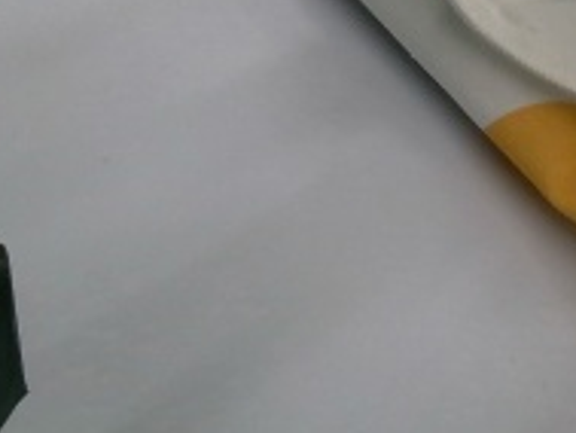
Checking the spot at pixel 553,224 against the spot at pixel 178,428, the one with less depth is the spot at pixel 178,428.
The z-distance from the camera to the spot at pixel 318,129 is 205 millimeters.
The spot at pixel 89,80 lies at roughly 195 millimeters from the camera.
The distance of the spot at pixel 89,80 from the spot at pixel 309,254 is about 83 millimeters.
